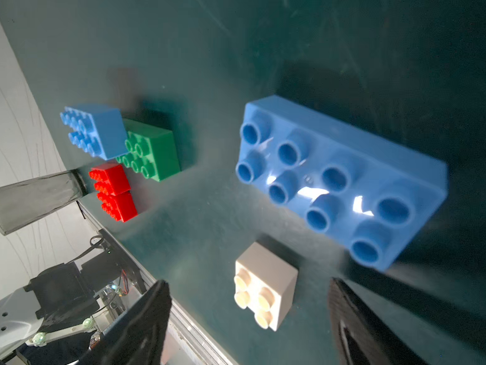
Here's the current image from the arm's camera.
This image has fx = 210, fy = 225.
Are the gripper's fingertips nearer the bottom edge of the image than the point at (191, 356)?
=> no
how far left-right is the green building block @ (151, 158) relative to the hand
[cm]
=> 6.5 cm left
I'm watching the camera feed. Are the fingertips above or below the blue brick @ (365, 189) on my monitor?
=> below
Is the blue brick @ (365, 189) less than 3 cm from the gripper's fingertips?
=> no
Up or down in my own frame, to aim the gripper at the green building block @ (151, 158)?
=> up
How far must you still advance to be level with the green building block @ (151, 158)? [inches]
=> around 3.0 in
